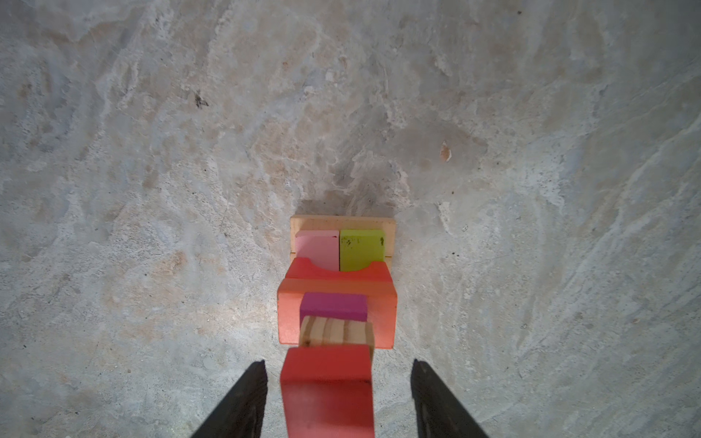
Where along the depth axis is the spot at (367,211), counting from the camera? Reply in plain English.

18.6 cm or so.

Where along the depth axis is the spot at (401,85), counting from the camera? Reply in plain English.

16.4 cm or so.

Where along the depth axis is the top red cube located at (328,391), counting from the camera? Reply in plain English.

8.0 cm or so.

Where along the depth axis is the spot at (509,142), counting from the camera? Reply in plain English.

17.0 cm or so.

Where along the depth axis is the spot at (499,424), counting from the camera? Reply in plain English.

22.6 cm or so.

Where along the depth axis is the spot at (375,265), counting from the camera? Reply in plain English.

15.5 cm or so.

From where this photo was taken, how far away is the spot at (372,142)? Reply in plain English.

Looks like 17.4 cm.

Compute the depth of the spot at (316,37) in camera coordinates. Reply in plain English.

Somewhere near 16.0 cm.

